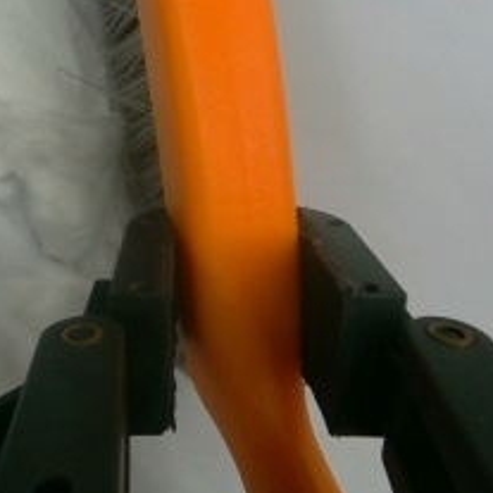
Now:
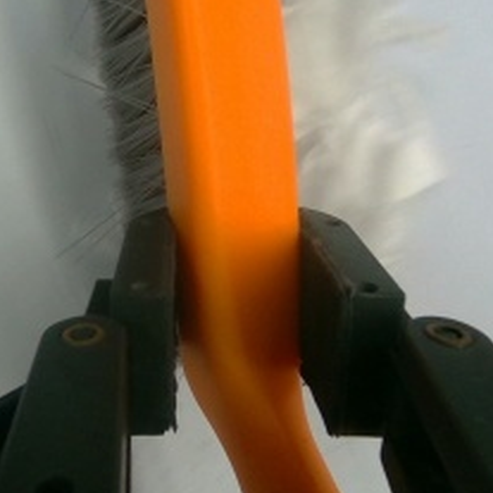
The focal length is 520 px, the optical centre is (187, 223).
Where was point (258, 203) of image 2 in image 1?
moved
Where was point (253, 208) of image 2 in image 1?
moved
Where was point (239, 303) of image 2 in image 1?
moved
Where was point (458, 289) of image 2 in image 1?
hidden
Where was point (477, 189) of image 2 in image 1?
hidden
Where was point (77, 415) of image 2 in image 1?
on the gripper
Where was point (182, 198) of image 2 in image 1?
moved
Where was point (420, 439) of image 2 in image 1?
on the gripper
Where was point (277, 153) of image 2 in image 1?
moved
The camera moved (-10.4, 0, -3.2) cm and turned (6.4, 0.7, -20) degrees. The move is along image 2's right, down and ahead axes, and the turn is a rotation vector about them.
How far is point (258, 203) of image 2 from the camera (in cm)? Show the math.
Same point in image 1: it moved, so can't triangulate
Estimated depth ≈ 8.9 cm
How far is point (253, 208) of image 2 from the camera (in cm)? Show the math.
Same point in image 1: it moved, so can't triangulate
Estimated depth ≈ 8.9 cm
